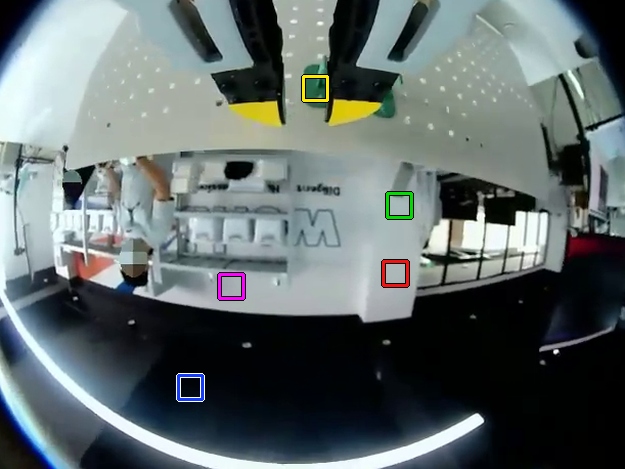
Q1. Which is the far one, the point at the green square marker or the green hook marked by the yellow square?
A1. the point at the green square marker

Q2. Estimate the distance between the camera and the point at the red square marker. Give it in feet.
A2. approximately 8.5 feet

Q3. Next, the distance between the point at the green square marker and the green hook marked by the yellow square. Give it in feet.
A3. approximately 8.4 feet

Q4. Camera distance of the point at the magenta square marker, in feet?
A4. approximately 8.6 feet

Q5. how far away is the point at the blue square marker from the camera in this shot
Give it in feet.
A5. approximately 4.7 feet

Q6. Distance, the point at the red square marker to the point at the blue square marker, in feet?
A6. approximately 8.7 feet

